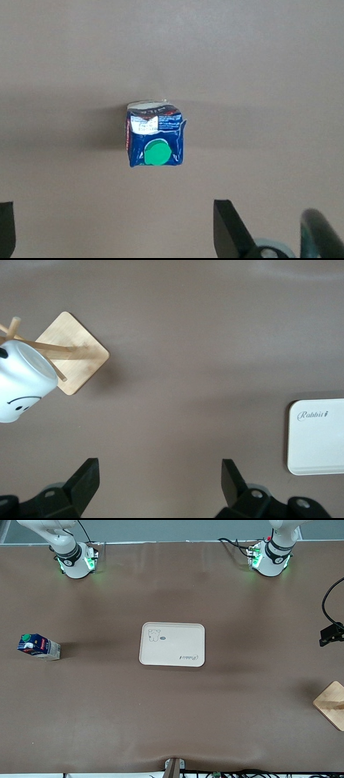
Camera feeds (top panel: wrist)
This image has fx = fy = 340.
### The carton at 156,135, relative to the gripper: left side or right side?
right

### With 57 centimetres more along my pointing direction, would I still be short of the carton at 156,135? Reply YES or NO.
NO

